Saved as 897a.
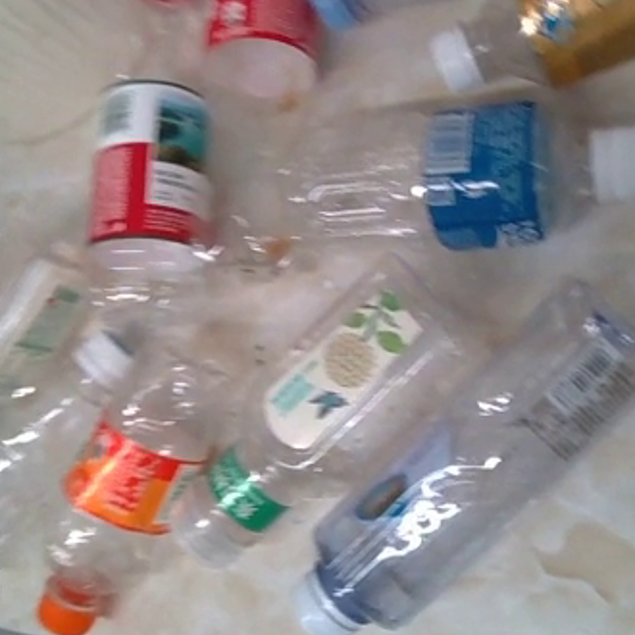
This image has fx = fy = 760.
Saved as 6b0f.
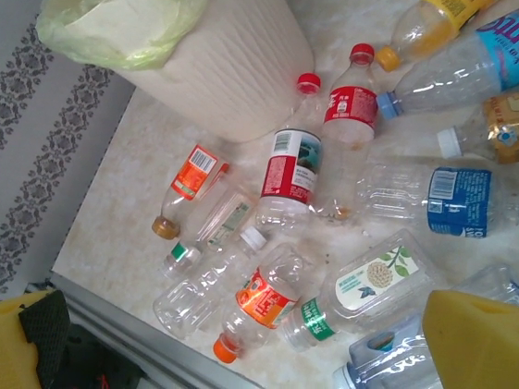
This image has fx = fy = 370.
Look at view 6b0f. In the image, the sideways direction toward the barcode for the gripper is right.
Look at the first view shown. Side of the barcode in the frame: right.
